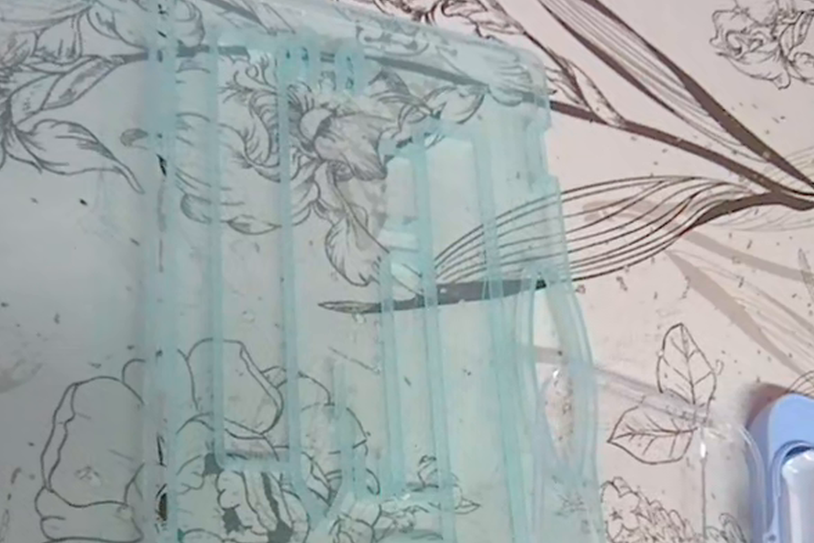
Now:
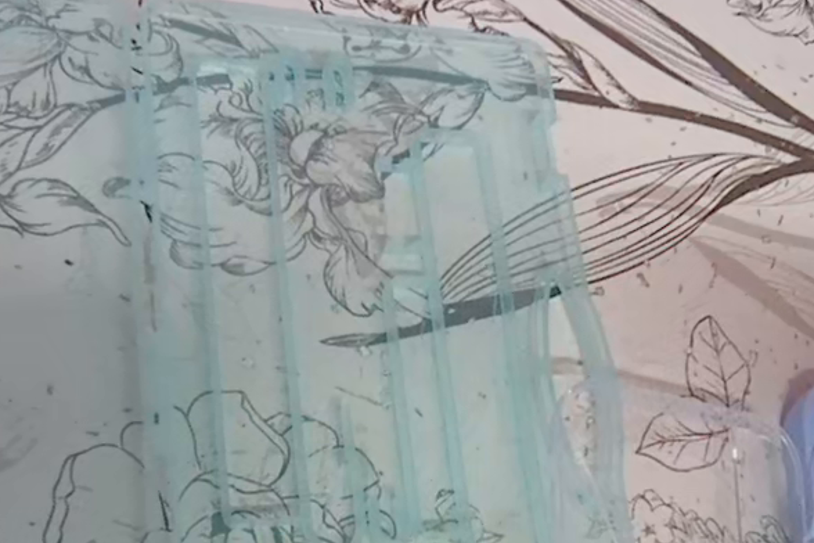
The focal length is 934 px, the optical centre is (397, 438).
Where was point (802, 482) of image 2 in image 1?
[763, 484]
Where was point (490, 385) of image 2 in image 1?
[475, 364]
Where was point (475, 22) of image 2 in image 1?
[479, 30]
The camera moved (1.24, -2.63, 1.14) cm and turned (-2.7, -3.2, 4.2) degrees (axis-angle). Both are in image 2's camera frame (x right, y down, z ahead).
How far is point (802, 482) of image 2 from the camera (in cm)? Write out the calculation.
Match in image 1: (763, 484)
Lens distortion: small
Without the rotation = (763, 484) rotated by (2.7, 3.2, -4.2) degrees = (825, 411)
Disparity in y = 411 - 482 = -71 px
Pixels from centre = 411 - 438 = -27 px
Depth = (focal length · move down - pixels from centre · move ahead) / disparity = (934 · (-2.63) - (-27) · 1.14) / (-71) = (-2456.42 - (-30.78)) / (-71) = -2425.64 / (-71) = 34.2 cm
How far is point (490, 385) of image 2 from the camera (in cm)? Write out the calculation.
Match in image 1: (475, 364)
Lens distortion: small
Without the rotation = (475, 364) rotated by (2.7, 3.2, -4.2) degrees = (521, 311)
Disparity in y = 311 - 385 = -74 px
Pixels from centre = 311 - 438 = -127 px
Depth = (focal length · move down - pixels from centre · move ahead) / disparity = (934 · (-2.63) - (-127) · 1.14) / (-74) = (-2456.42 - (-144.78)) / (-74) = -2311.64 / (-74) = 31.2 cm
